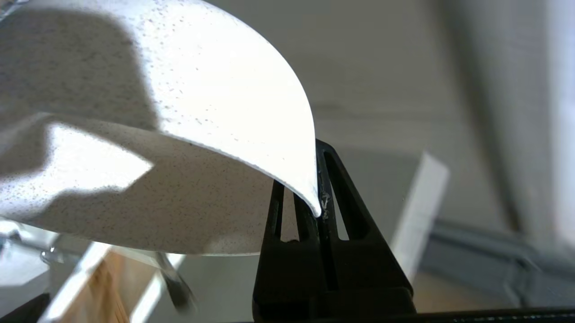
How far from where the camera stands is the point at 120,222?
6.74 inches

